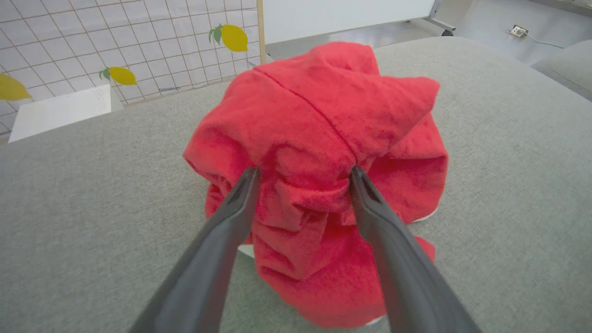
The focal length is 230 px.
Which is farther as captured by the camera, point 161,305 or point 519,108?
point 519,108

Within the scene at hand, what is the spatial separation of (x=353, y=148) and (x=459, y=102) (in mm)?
253

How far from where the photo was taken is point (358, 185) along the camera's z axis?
0.093 meters

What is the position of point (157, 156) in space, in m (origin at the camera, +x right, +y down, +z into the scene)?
(-0.116, 0.000, 0.188)

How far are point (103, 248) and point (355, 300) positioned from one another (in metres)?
0.153

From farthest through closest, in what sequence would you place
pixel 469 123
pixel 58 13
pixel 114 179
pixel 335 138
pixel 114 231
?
pixel 58 13 → pixel 469 123 → pixel 114 179 → pixel 114 231 → pixel 335 138

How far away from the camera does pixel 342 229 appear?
12.1 cm

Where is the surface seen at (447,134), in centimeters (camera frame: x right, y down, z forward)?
(15.7, -2.3, 22.8)

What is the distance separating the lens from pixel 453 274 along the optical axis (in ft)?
0.465

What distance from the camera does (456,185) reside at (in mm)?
188

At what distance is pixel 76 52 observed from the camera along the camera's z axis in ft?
1.727

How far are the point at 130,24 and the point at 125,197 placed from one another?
0.605 metres

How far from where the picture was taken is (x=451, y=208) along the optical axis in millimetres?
173

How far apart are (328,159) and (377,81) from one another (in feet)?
0.147

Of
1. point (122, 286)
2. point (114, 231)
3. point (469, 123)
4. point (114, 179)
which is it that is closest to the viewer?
point (122, 286)

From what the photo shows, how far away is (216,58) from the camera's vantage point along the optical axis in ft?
2.364

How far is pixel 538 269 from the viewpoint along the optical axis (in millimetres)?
147

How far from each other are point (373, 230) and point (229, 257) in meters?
0.049

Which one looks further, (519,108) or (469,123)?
(519,108)

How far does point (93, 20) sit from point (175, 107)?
516 millimetres

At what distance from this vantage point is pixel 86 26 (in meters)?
0.506

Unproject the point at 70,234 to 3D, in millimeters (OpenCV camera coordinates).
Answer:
(-147, 51, 140)

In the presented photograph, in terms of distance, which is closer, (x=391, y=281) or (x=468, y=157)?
(x=391, y=281)
